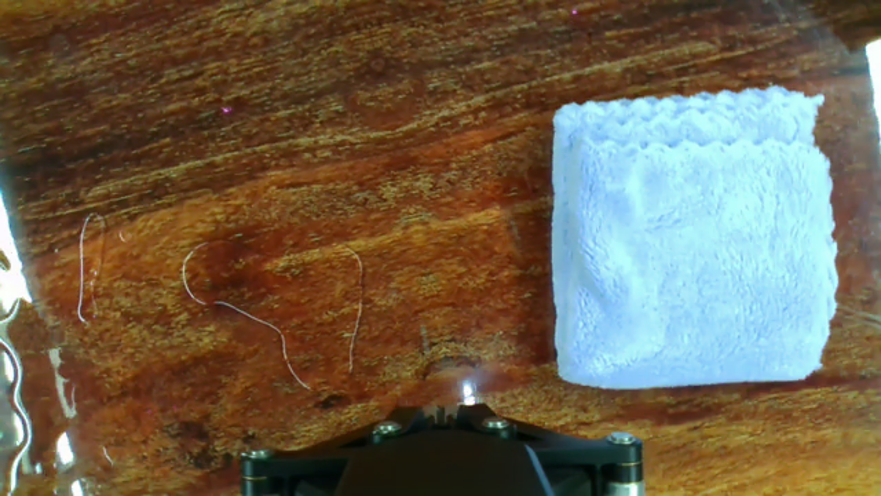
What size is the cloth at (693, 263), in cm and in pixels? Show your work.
Actual size ≈ 15.7 cm
Edges: (685, 99), (700, 383)
Apparent size = sqrt((700 - 685)^2 + (383 - 99)^2) = 284 px
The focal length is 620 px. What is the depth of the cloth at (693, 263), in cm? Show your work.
Distance from the camera = focal length * actual size / apparent size = 620 * 15.7 / 284 = 34.3 cm
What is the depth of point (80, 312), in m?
0.384
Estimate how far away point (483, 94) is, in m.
0.363
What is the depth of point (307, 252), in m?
0.376
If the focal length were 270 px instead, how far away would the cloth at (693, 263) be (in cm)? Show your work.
Distance from the camera = focal length * actual size / apparent size = 270 * 15.7 / 284 = 14.9 cm
